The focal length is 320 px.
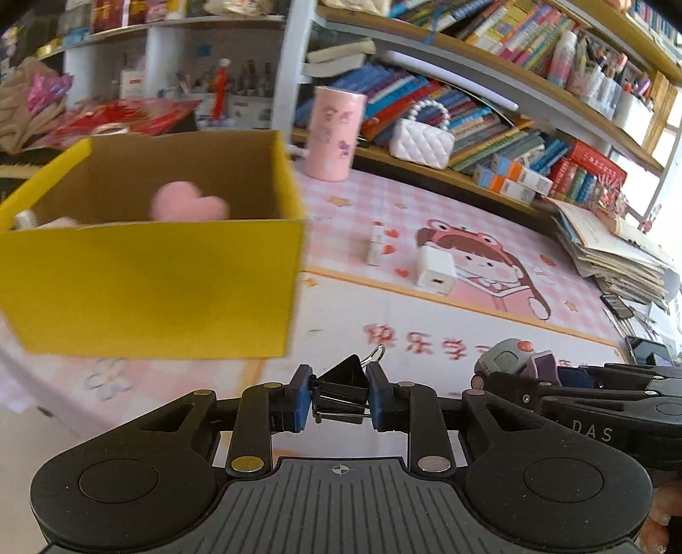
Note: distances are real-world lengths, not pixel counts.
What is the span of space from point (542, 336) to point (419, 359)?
0.618ft

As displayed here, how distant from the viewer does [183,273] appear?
0.537ft

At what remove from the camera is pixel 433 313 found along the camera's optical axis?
32.0cm

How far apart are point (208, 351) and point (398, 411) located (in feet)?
0.54

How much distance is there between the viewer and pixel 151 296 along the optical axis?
0.17 metres

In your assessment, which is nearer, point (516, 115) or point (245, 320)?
point (245, 320)

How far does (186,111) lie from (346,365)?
0.68m

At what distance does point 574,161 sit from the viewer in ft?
1.97

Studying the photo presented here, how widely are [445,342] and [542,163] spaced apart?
61.2 centimetres

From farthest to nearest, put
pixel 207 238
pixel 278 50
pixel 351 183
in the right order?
pixel 278 50, pixel 351 183, pixel 207 238

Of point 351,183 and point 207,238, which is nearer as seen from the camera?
point 207,238

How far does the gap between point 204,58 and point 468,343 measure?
3.380 feet

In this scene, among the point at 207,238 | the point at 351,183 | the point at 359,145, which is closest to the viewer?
the point at 207,238

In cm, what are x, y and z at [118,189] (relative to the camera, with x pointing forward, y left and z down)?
(29.3, 26.4, -12.4)

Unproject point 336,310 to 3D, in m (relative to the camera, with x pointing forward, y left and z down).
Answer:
(0.293, 0.006, 0.015)

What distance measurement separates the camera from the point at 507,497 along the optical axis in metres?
0.05

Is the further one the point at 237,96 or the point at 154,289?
the point at 237,96

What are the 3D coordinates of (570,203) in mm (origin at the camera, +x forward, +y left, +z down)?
(692, -635, -254)

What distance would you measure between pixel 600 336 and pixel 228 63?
836mm

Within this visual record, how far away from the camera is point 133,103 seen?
0.55 metres

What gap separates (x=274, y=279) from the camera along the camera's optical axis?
18.5cm

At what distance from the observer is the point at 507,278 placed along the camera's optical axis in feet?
1.36

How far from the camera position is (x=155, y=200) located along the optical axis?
238mm
